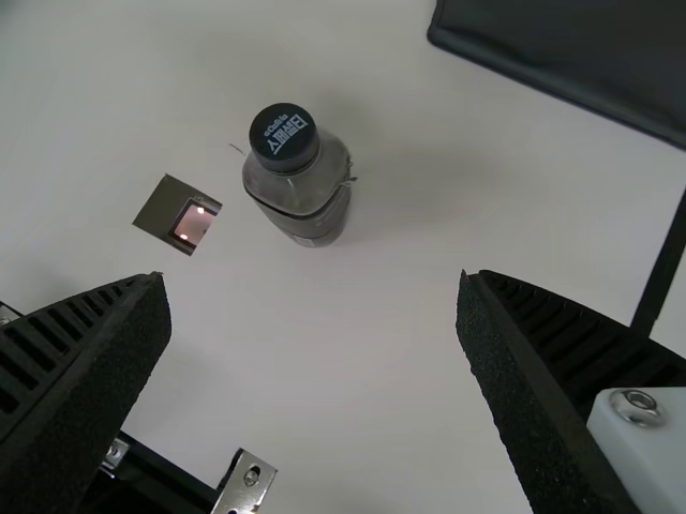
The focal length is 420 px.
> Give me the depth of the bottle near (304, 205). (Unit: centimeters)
The depth is 27.5cm.
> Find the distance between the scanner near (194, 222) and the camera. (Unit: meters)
Estimated at 0.408m.
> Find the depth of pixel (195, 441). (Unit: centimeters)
Pixel (195, 441) sits about 36.3cm away.
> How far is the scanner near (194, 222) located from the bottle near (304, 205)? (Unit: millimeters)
I'd say 179mm.
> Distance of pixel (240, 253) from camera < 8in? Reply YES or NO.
NO
